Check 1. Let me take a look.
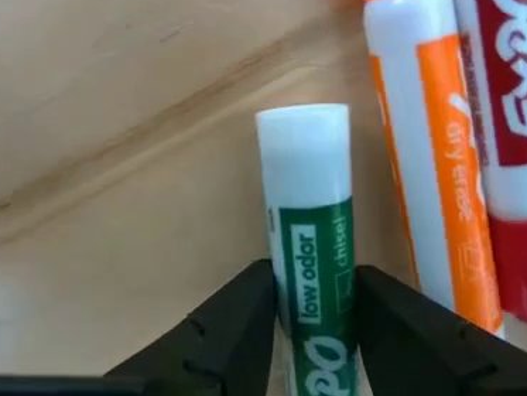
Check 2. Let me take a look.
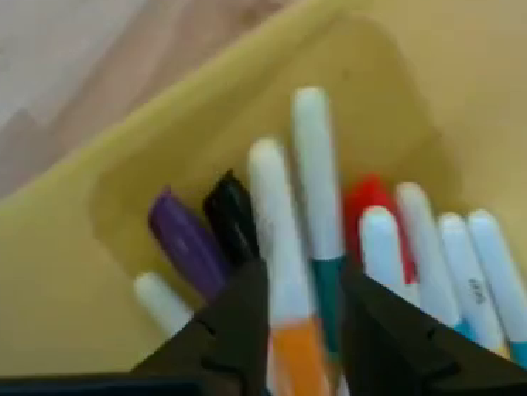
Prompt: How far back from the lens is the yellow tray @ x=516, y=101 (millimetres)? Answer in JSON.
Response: {"answer_mm": 145}

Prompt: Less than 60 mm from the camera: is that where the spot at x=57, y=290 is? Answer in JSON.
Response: {"answer": false}

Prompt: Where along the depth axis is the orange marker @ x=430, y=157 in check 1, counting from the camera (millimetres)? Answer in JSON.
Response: {"answer_mm": 85}

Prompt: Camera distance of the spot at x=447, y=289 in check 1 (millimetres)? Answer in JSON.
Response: {"answer_mm": 93}

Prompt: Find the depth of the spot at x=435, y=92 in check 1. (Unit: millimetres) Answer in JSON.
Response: {"answer_mm": 82}

